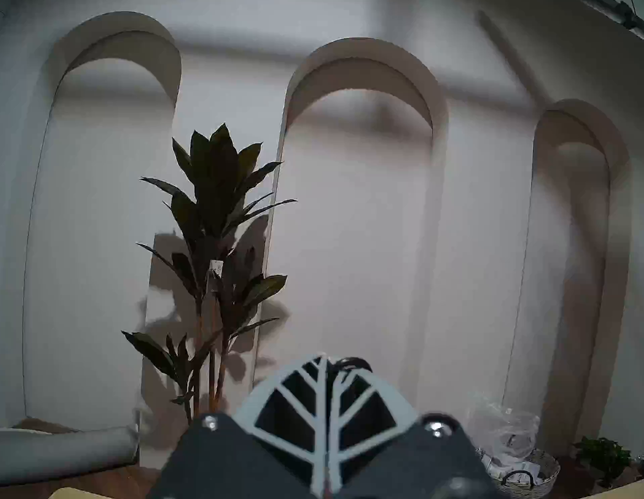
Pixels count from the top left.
(1) I'd like to know the distance between the surface at 625,91 and the surface at 11,238.
(A) 368 cm
(B) 195 cm
Solution: A
(2) What's farther from the viewpoint: the surface at 179,140 or the surface at 626,218?
(A) the surface at 179,140
(B) the surface at 626,218
Solution: B
(3) I'd like to know which is nearer the camera: the surface at 205,70 or the surface at 572,329.
(A) the surface at 205,70
(B) the surface at 572,329
Solution: A
(4) Please tell me the depth of the surface at 11,238 as seen from the camera.
(A) 39 cm
(B) 143 cm
(C) 21 cm
(D) 75 cm
Solution: B
(5) Does the surface at 625,91 lie beyond 400 cm of the camera?
(A) Yes
(B) No
Solution: B
